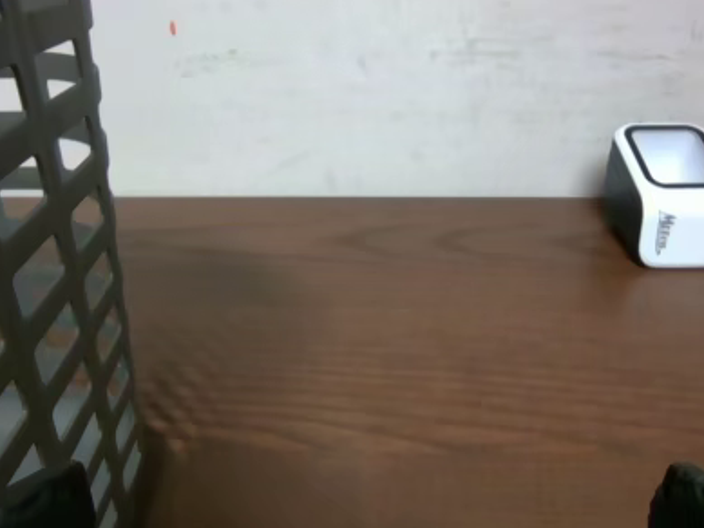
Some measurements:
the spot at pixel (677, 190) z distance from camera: 0.46 meters
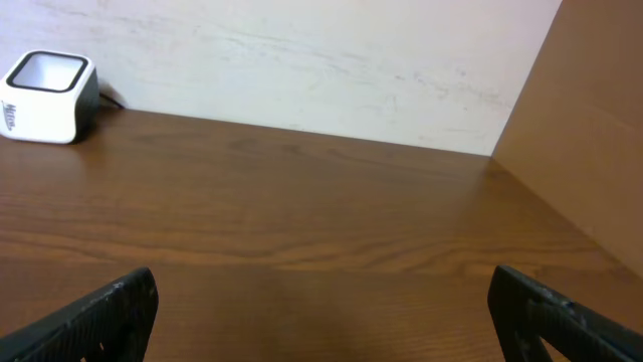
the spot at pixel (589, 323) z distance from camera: 0.06 meters
